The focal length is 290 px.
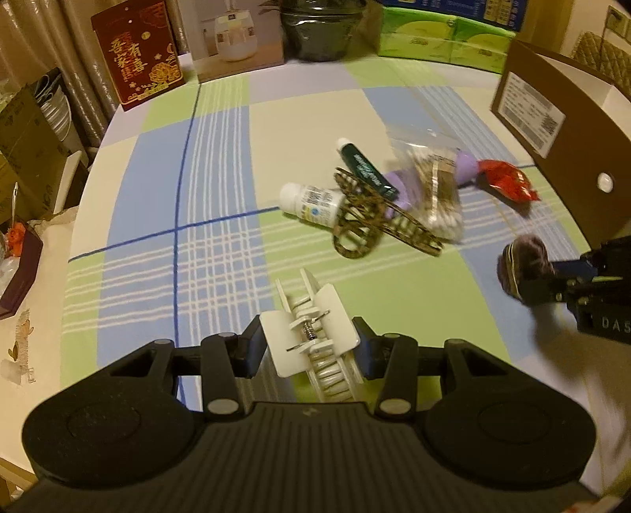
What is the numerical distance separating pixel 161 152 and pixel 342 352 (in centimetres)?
27.3

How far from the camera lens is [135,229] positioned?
223 millimetres

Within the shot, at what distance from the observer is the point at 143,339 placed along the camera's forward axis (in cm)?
17.3

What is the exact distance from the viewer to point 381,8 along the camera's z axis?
1.024 feet

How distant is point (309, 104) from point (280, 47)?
133mm

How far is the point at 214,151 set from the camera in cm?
26.8

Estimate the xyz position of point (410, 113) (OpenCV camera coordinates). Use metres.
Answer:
(0.114, -0.156, 0.294)

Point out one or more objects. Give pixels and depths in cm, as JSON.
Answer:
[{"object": "dark green tube", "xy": [367, 168], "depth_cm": 22.8}, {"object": "scrunchie", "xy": [524, 272], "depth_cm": 16.5}, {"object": "white bottle", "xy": [312, 203], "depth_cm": 20.3}, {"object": "red gift box", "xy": [139, 56], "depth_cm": 27.4}, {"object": "dark pot", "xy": [315, 31], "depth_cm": 31.3}, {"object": "humidifier box", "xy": [237, 39], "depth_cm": 31.1}]

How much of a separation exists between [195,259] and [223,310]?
4.8 cm

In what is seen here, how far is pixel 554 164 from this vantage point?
0.225 metres

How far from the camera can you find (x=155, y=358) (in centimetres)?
7.9

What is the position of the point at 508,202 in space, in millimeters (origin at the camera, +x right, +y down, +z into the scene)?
(186, -45, 227)

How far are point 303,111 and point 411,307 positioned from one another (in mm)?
234

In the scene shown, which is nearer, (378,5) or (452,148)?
(452,148)

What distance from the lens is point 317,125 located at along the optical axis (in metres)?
0.282

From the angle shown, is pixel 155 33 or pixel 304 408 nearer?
pixel 304 408

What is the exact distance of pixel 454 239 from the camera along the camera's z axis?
0.663ft

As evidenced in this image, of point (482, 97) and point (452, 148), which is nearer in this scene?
point (452, 148)
